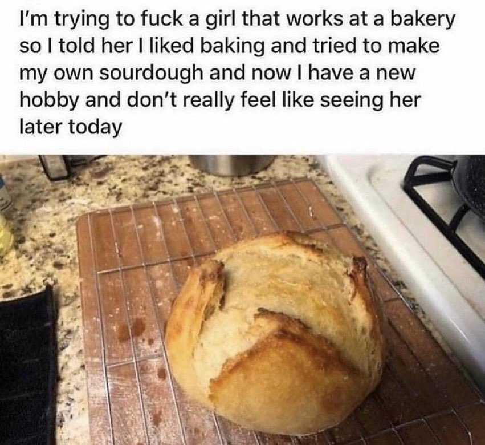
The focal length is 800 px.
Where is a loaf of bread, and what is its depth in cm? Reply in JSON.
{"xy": [278, 335], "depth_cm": 78.2}
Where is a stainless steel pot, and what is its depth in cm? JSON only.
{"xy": [231, 164], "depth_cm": 118.7}
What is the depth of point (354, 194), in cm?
110.6
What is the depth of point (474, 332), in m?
0.904
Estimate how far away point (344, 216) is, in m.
1.110
